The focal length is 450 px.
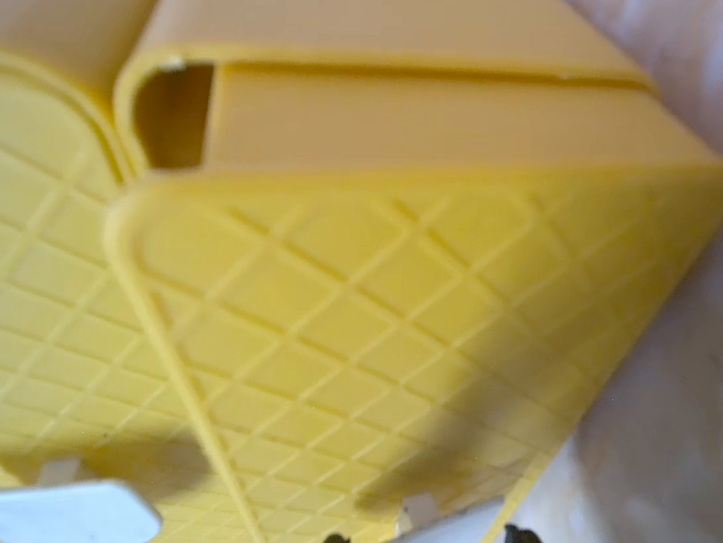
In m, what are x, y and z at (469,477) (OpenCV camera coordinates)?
(0.025, 0.044, 0.096)

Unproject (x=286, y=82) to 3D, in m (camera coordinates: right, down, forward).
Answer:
(-0.008, -0.021, 0.057)

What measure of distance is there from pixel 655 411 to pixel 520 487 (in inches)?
1.90

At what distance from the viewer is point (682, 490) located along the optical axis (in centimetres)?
6.5

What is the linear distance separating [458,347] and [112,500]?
0.273 feet

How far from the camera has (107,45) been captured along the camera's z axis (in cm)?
5.8

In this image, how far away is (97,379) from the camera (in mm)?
86

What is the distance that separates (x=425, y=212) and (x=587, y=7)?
6.5cm

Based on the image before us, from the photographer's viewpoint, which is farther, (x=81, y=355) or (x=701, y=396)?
(x=81, y=355)

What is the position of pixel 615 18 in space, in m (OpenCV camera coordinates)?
(0.045, -0.042, 0.076)

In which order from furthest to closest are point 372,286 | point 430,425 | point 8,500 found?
1. point 8,500
2. point 430,425
3. point 372,286

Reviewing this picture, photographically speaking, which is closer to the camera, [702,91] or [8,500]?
[702,91]

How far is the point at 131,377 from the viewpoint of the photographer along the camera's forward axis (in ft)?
0.284

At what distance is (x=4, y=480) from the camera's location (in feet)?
0.346

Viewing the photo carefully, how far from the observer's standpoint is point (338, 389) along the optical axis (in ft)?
0.221

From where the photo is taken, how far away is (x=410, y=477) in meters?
0.091

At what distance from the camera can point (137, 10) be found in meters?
0.064

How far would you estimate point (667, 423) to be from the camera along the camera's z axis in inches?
2.68

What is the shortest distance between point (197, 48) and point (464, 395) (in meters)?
0.059

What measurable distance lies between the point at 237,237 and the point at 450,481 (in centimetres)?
7.4

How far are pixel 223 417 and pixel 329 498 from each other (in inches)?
1.39

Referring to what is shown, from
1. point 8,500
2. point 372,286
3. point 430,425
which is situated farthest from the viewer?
point 8,500
